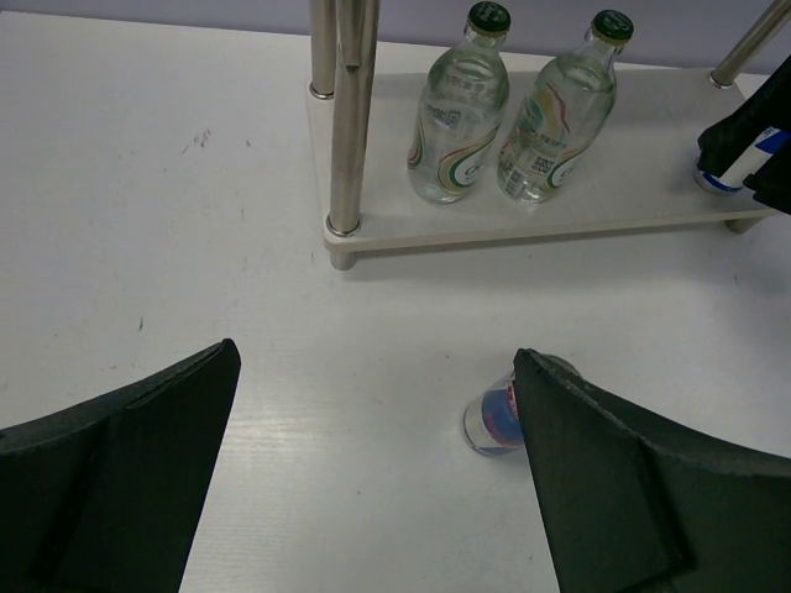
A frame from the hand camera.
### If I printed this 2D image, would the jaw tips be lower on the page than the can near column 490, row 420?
no

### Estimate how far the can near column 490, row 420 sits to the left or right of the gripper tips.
7.5 cm right

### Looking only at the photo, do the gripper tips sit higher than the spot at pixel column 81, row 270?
no

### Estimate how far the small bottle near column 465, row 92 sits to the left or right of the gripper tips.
5.3 cm right

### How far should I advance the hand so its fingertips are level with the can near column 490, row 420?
7.7 cm

